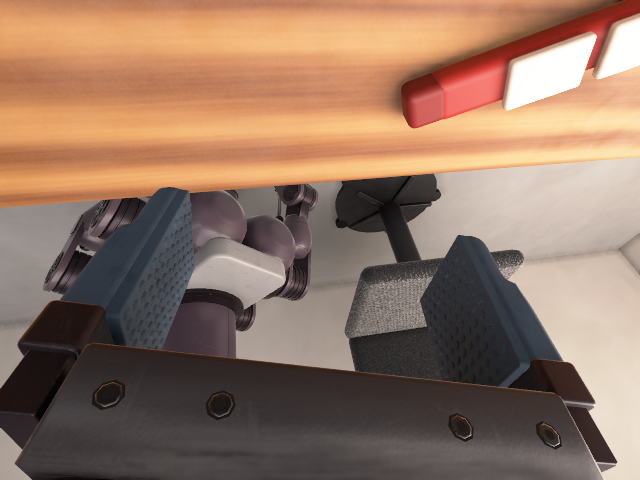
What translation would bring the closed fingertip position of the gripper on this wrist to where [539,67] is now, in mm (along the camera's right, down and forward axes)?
(137, -112, 82)

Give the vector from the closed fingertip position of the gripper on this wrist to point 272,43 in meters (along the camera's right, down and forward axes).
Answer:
(-0.028, -0.122, 0.073)

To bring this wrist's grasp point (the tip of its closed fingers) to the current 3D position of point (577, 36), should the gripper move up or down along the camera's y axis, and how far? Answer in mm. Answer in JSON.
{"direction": "up", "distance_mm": 127}

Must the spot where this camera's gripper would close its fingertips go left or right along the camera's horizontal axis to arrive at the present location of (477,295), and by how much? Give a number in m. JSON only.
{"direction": "right", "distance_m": 0.049}

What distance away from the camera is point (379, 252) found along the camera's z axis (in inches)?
72.23

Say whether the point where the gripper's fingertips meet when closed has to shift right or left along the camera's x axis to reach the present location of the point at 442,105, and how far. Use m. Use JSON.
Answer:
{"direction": "right", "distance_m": 0.084}

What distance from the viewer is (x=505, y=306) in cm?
9.9

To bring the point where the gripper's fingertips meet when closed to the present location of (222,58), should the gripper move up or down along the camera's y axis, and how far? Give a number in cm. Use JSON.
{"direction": "up", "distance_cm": 11.4}

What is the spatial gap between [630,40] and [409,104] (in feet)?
0.441

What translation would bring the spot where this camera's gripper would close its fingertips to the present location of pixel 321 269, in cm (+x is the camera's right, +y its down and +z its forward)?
(0.8, 15.7, 174.5)

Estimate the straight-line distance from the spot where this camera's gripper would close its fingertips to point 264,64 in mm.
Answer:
144

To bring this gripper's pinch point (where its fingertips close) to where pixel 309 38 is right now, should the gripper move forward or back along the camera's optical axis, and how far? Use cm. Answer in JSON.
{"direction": "forward", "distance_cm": 7.4}

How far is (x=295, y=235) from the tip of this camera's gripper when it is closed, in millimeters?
761

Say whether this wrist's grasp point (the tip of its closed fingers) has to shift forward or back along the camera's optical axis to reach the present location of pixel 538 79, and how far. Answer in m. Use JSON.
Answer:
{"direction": "forward", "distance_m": 0.089}

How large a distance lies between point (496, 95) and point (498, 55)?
0.083 ft

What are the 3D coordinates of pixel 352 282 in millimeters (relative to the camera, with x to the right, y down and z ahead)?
(194, 254, 2046)

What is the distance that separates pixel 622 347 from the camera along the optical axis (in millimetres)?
1894

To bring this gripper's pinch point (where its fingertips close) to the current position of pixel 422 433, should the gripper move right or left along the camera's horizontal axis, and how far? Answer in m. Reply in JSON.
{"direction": "right", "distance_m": 0.018}

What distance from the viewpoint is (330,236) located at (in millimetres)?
1642
